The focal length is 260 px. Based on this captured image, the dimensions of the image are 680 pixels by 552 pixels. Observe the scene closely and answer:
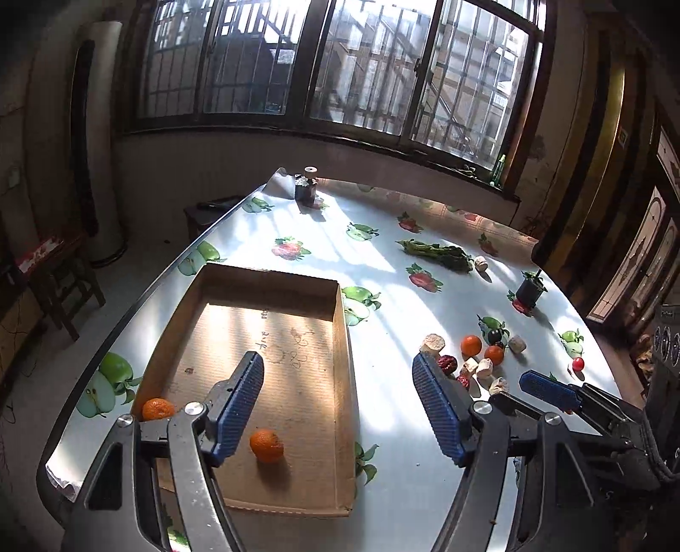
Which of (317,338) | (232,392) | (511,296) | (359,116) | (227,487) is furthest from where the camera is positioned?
(359,116)

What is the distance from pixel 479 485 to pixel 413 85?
1550 millimetres

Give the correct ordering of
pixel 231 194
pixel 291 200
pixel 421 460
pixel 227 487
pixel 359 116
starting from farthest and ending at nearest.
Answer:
pixel 231 194, pixel 359 116, pixel 291 200, pixel 421 460, pixel 227 487

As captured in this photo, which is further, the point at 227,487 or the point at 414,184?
the point at 414,184

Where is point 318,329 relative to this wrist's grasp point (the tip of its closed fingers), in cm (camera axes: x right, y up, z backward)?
(-2.7, -2.3, -21.2)

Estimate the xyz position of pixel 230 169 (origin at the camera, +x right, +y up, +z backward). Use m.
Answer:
(-0.620, 0.666, -1.295)

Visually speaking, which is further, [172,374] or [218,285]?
[218,285]

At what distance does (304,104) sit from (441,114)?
755 mm

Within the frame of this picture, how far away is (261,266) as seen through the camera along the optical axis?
430mm

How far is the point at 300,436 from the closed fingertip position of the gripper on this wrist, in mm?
152

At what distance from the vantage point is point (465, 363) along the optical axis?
12.25 inches

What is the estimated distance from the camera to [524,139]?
3.302 feet

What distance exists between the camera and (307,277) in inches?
14.45

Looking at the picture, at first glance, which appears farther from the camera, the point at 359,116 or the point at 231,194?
the point at 231,194

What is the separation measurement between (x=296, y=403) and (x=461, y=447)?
0.720 ft

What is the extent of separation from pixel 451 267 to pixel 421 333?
0.251 meters

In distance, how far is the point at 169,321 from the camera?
0.254 meters

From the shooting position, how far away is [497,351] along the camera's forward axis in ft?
1.099

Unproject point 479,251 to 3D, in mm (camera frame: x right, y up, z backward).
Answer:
(404, 99, -672)

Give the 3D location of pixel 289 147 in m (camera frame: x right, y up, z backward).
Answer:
(-0.259, 0.720, -1.214)

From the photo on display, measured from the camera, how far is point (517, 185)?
46.51 inches

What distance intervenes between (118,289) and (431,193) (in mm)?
1927

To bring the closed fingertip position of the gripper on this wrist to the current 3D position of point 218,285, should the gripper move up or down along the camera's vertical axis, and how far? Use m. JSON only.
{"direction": "up", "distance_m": 0.036}

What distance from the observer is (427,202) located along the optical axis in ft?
2.315

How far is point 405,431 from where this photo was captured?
249 mm

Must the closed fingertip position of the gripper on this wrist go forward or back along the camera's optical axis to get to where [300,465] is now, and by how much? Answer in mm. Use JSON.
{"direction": "forward", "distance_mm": 70}

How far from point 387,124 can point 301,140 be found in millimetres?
479
